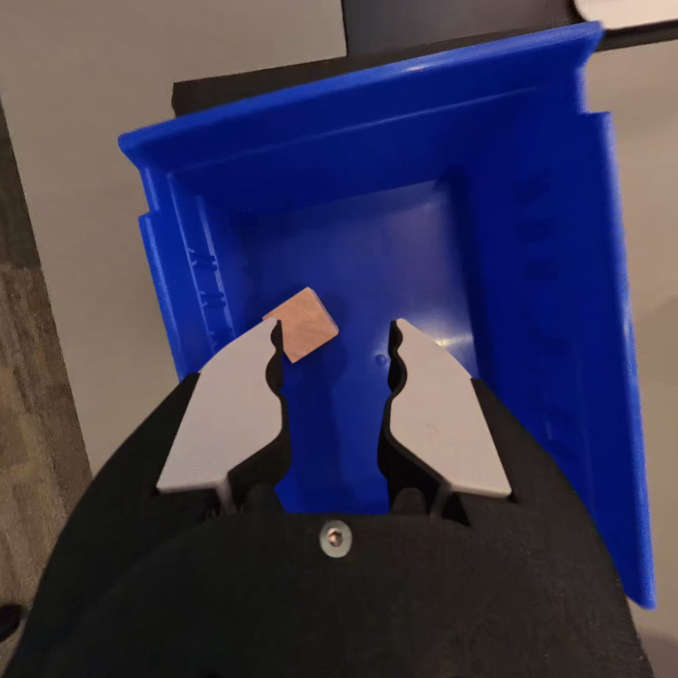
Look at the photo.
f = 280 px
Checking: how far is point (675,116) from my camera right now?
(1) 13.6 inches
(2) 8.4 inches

2

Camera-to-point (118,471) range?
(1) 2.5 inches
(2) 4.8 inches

1

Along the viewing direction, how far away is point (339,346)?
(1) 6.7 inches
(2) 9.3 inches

2

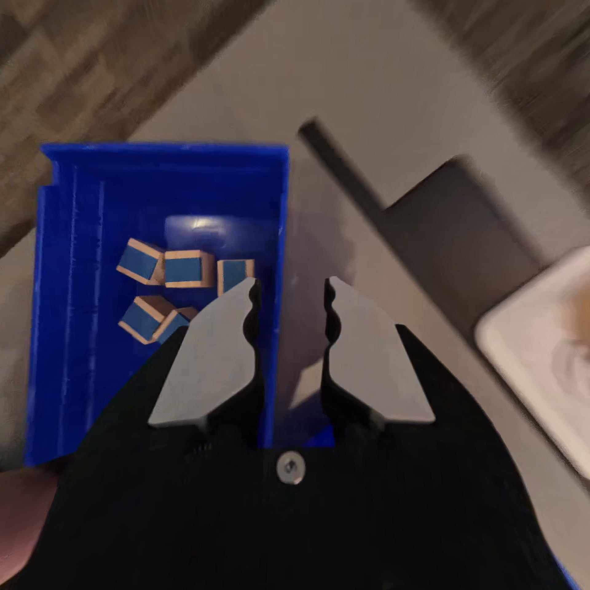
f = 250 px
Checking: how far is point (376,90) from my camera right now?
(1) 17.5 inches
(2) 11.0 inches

2

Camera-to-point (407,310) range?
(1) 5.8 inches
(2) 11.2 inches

2

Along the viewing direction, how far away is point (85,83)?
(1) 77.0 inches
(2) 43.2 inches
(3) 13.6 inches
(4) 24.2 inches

2

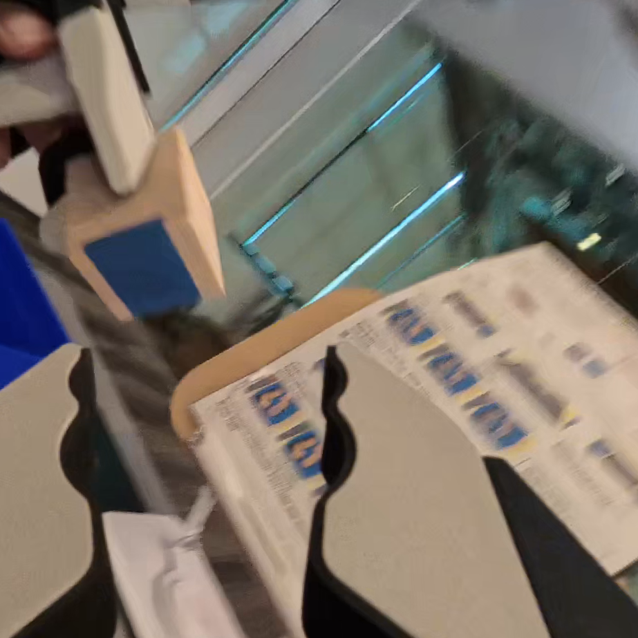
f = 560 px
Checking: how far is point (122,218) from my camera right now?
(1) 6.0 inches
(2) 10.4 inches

1

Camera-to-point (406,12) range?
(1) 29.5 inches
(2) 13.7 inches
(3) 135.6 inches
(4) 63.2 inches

3

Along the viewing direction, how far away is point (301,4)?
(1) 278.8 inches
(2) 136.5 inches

2

